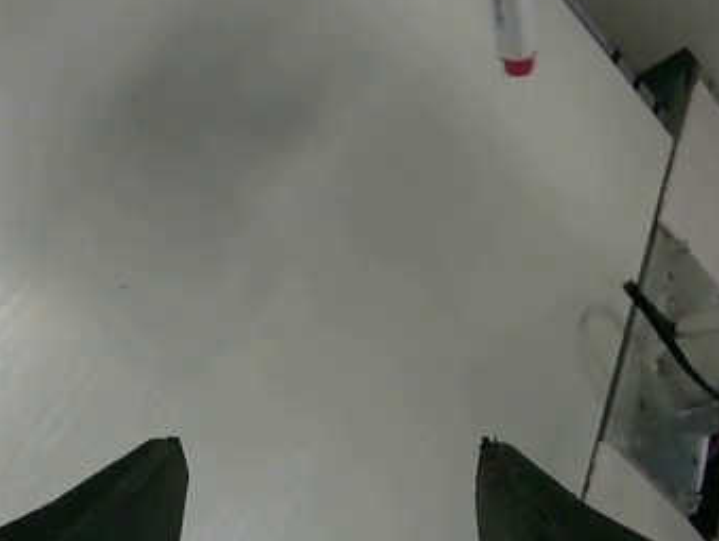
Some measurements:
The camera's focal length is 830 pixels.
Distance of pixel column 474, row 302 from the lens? 0.464 m
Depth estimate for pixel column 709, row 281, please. 0.630 m
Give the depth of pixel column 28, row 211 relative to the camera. 0.321 m
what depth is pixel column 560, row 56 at 0.623 m
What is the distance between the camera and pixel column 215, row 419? 0.338 m
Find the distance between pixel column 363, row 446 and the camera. 0.380 m
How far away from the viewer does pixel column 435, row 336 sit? 0.436 m
